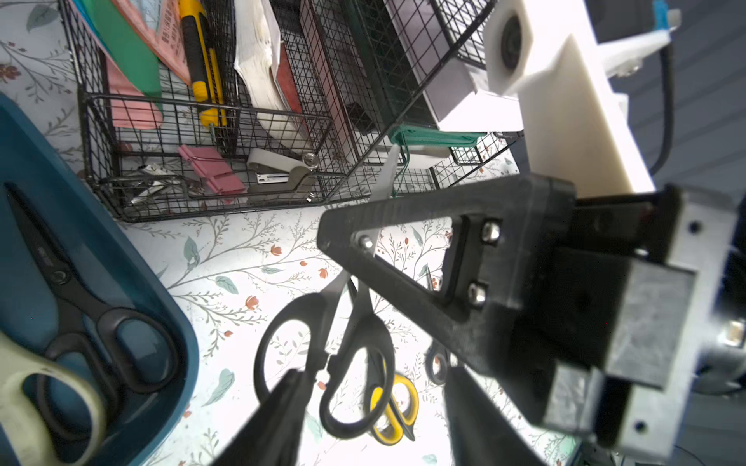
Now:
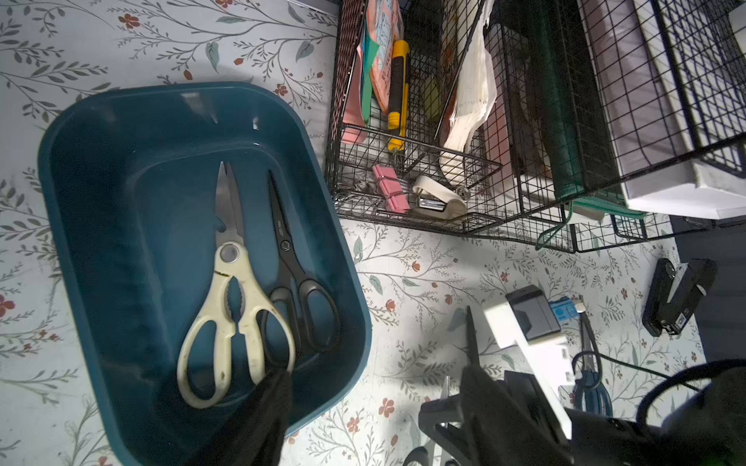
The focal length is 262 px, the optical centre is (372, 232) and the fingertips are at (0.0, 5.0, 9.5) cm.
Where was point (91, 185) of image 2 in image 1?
out of view
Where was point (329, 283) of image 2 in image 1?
[150, 304]
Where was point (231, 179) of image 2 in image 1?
out of view
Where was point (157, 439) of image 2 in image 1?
out of view
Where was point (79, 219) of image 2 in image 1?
out of view
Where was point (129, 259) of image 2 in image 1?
out of view
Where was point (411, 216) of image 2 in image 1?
[247, 195]
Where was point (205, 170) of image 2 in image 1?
out of view
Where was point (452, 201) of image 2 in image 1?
[295, 169]
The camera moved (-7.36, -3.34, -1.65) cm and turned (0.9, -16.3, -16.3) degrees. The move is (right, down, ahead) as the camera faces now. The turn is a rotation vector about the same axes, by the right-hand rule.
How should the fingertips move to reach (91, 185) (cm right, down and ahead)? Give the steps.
Same point in image 1: out of view, so can't triangulate
Depth ~ 18.7 cm
Right of the camera ~ -20.2 cm
Down from the camera ~ -3.1 cm
Offset = (right, down, depth) - fingertips = (-20.2, -3.1, 18.7) - (0.0, 5.0, 9.5) = (-20.2, -8.1, 9.2) cm
Would closing now pinch that exact spot? no
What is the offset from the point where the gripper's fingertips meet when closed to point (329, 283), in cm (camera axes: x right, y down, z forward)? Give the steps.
Same point in image 1: (150, 304)
Lens distortion: small
With the camera's turn undone = (150, 304) rotated by (-0.9, 16.3, 16.3) degrees = (245, 251)
Shift in x = 245 - 329 = -84 px
Pixels from centre = 245 - 372 = -127 px
Depth = (focal length * move right - pixels from centre * move ahead) / shift = (262 * (-7.36) - (-127) * (-1.65)) / (-84) = (-1928.32 - 209.55) / (-84) = -2137.87 / (-84) = 25.5 cm
Right of the camera ~ -4.2 cm
Down from the camera ~ 4.7 cm
Offset = (right, down, depth) - fingertips = (-4.2, 4.7, 25.5) - (0.0, 5.0, 9.5) = (-4.2, -0.3, 16.0) cm
Would closing now pinch that exact spot? no
